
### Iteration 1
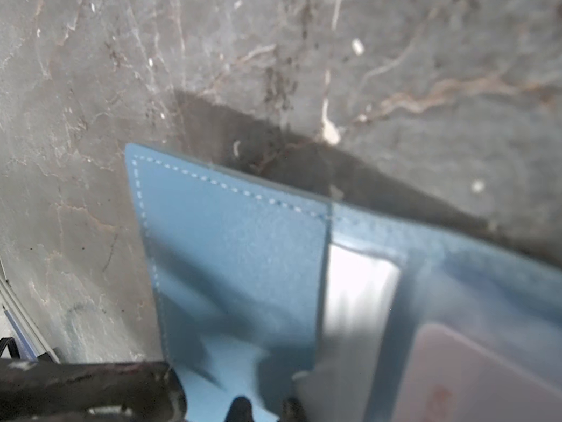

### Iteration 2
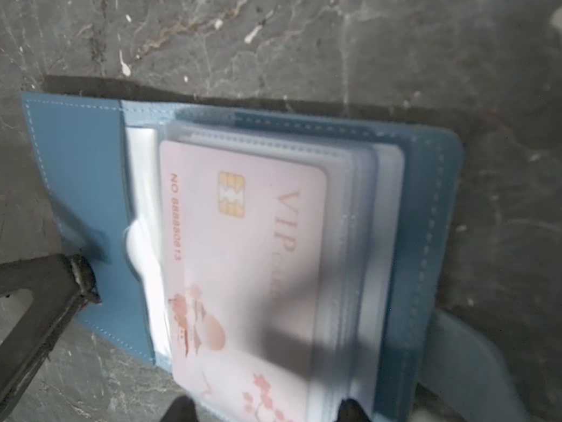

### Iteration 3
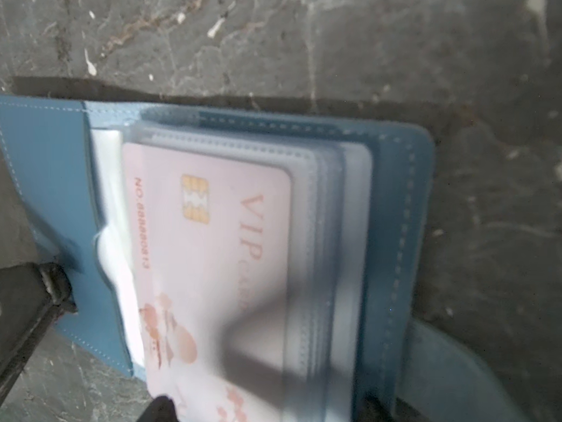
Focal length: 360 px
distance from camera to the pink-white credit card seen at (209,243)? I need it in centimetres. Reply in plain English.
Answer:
Estimated at 9.3 cm.
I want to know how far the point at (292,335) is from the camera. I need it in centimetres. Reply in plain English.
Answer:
Roughly 8.7 cm from the viewpoint.
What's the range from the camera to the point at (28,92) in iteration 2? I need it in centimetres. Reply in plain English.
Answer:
The camera is 14.6 cm from the point at (28,92) in iteration 2.
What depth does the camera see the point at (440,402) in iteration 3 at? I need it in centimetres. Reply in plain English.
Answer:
Looks like 8.7 cm.
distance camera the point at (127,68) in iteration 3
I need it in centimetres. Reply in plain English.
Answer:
That's 10.9 cm.
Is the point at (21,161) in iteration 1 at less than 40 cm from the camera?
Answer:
Yes.
